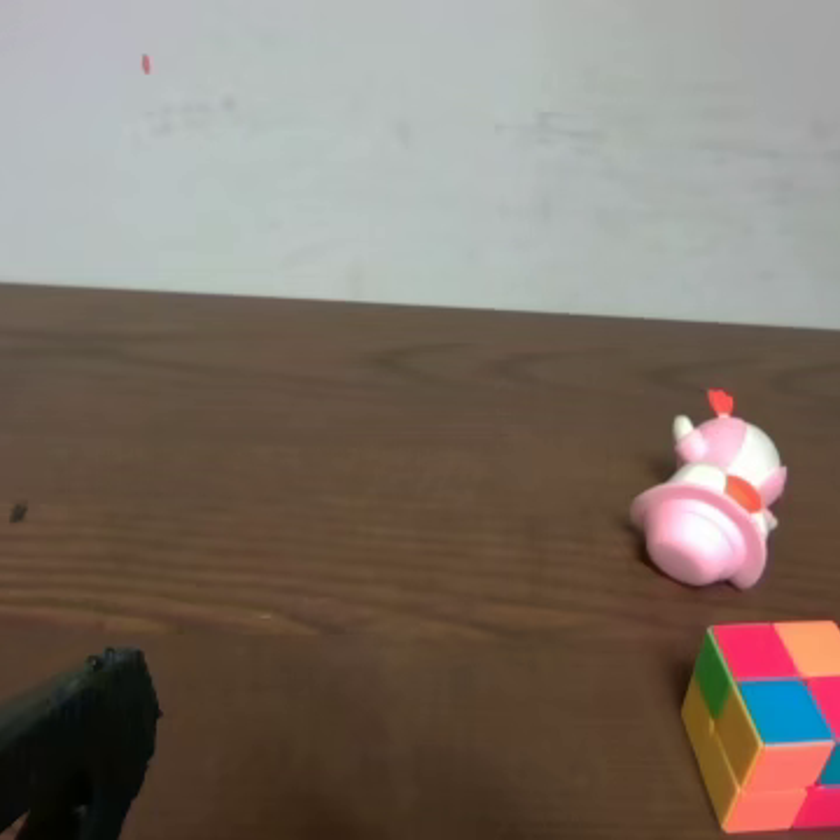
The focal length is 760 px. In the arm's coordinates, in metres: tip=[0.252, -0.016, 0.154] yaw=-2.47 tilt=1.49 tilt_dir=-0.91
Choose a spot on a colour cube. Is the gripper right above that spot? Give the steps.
Colour cube: pixel (778, 701)
Going straight down, the gripper lands: below the picture
Offset right in the picture ≈ 0.103 m
Offset up in the picture ≈ 0.099 m
Picture right, in the arm's axes = (cos(yaw), sin(yaw)) = (cos(-2.47), sin(-2.47)) = (-0.783, -0.622)
Picture up, in the arm's axes = (-sin(yaw), cos(yaw)) = (0.622, -0.783)
Move = offset right · picture right + offset up · picture up = 0.103 · (-0.783, -0.622) + 0.099 · (0.622, -0.783) = (-0.019, -0.142) m
Goal = tip + move = (0.252, -0.016) + (-0.019, -0.142) = (0.233, -0.158) m
Length of the move = √((-0.019)² + (-0.142)²) = 0.143 m
Lined up (within 0.02 m)? 0.143 ≥ 0.02, so no
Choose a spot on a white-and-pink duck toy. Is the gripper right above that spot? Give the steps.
White-and-pink duck toy: pixel (705, 516)
Going straight down, the gripper lands: below the picture
Offset right in the picture ≈ 0.105 m
Offset up in the picture ≈ 0.205 m
Picture right, in the arm's axes = (cos(yaw), sin(yaw)) = (cos(-2.47), sin(-2.47)) = (-0.783, -0.622)
Picture up, in the arm's axes = (-sin(yaw), cos(yaw)) = (0.622, -0.783)
Move = offset right · picture right + offset up · picture up = 0.105 · (-0.783, -0.622) + 0.205 · (0.622, -0.783) = (0.045, -0.226) m
Goal = tip + move = (0.252, -0.016) + (0.045, -0.226) = (0.297, -0.242) m
Length of the move = √(0.045² + (-0.226)²) = 0.230 m
Lined up (within 0.02 m)? 0.230 ≥ 0.02, so no
